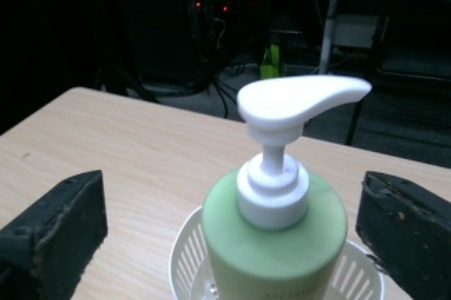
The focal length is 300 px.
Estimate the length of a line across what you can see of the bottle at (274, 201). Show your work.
True size ≈ 7.5 cm
Endpoints: (209, 191), (345, 213)
Size in pixels = √((345 - 209)² + (213 - 191)²) = 138 px
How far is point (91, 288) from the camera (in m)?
0.343
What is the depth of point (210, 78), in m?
1.834
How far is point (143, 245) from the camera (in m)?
0.378
